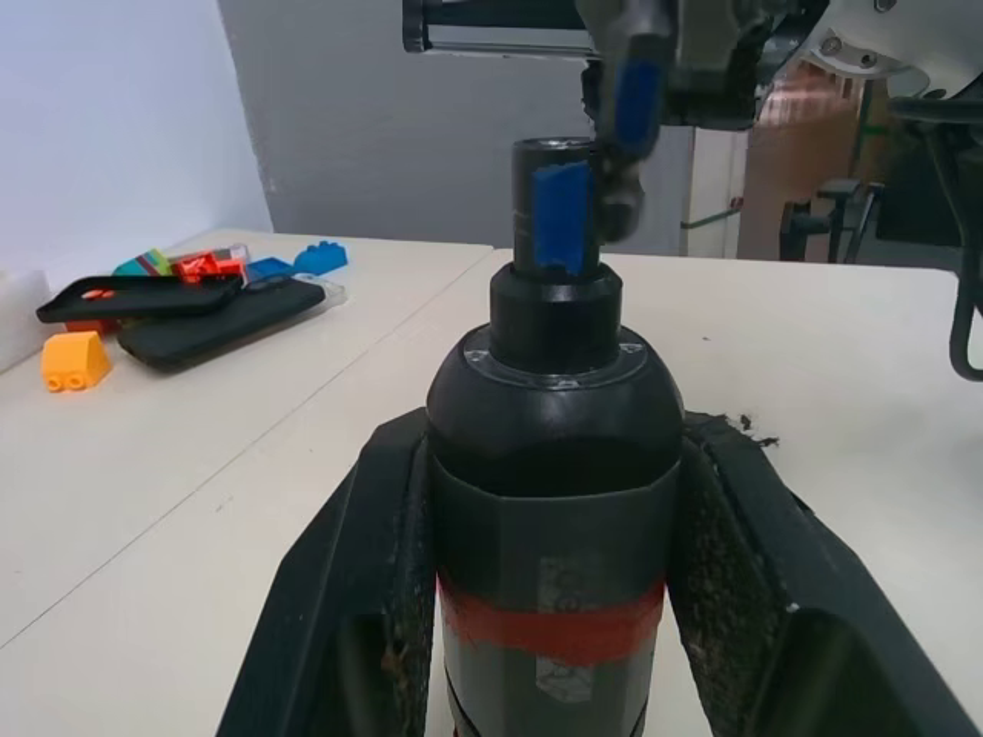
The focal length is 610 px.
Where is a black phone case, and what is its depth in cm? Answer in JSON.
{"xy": [186, 341], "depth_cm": 45.2}
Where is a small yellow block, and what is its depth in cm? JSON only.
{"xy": [77, 364], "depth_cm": 43.2}
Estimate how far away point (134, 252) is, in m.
0.659
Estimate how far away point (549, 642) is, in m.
0.077
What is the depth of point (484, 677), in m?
0.084
